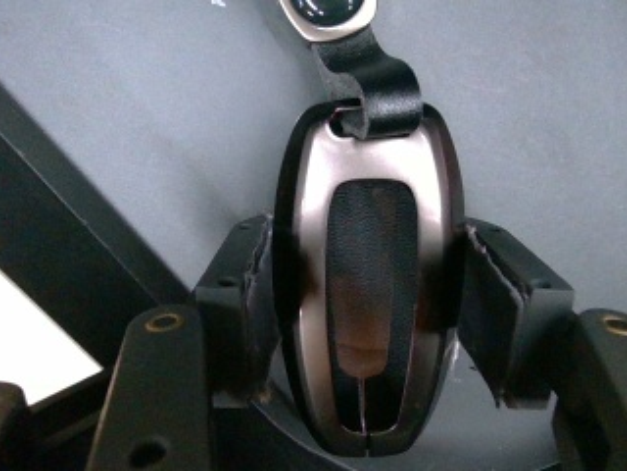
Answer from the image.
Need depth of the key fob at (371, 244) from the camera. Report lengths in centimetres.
Estimated at 7.8 centimetres.

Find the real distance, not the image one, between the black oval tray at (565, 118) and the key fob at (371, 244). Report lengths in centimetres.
Around 6.6 centimetres, point to point.

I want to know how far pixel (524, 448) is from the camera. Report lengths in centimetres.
It's roughly 13.1 centimetres from the lens.

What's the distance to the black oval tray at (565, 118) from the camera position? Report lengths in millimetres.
103 millimetres.

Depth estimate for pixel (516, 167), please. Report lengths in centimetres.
Maybe 10.6 centimetres.

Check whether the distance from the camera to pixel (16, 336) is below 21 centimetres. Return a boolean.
true

